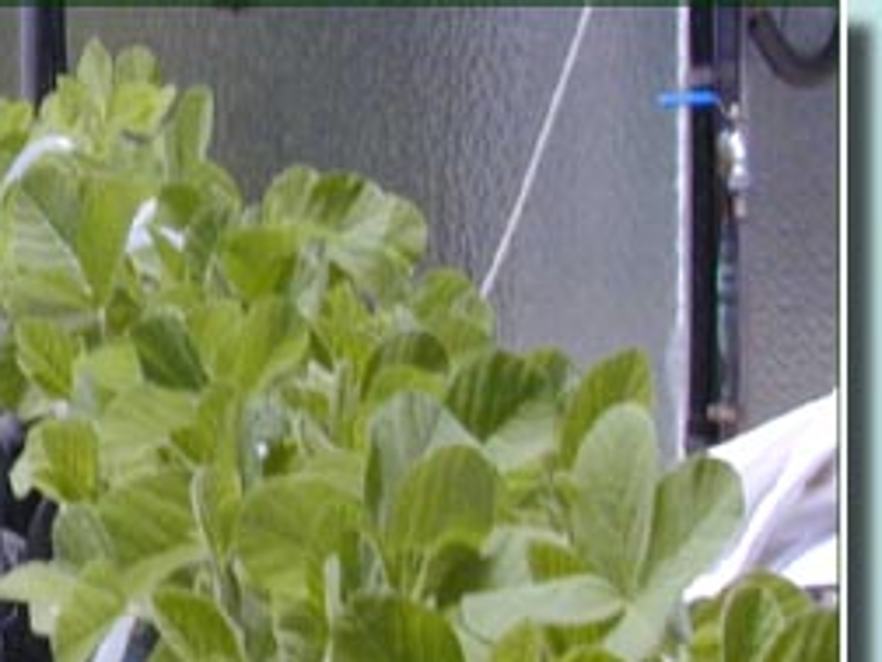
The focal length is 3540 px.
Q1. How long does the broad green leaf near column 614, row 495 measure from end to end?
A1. 9 centimeters

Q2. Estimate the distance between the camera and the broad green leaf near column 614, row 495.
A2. 172 centimeters

